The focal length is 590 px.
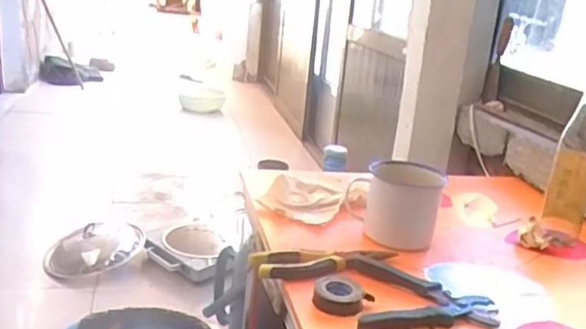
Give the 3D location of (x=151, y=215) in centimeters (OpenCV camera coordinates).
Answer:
(-45.6, 16.6, 190.6)

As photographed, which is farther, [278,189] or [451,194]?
[451,194]

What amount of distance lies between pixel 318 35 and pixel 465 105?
69.8cm

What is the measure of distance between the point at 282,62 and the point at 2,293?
1339 mm

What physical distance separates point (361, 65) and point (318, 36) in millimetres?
244

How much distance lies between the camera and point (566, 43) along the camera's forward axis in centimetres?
120.2

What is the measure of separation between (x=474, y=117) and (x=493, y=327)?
62.4 cm

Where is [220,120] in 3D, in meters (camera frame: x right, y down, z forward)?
(-0.331, -0.199, 2.681)

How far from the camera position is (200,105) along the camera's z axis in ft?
8.956

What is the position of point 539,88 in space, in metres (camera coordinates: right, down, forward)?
(0.497, -0.153, 1.169)

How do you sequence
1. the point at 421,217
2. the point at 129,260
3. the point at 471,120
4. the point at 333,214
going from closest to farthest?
the point at 421,217 < the point at 333,214 < the point at 471,120 < the point at 129,260

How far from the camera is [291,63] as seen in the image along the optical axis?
2341 mm

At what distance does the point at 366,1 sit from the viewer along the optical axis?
1688 mm

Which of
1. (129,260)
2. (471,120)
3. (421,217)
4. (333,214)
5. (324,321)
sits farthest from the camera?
(129,260)

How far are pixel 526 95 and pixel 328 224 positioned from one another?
59.9cm

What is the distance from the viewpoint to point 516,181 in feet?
3.318

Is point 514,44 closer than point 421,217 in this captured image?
No

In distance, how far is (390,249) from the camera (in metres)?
0.751

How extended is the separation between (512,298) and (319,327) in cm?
25.0

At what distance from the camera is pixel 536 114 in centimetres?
117.7

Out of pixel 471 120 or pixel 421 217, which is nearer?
pixel 421 217

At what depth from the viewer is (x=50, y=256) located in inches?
65.13

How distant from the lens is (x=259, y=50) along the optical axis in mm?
2318
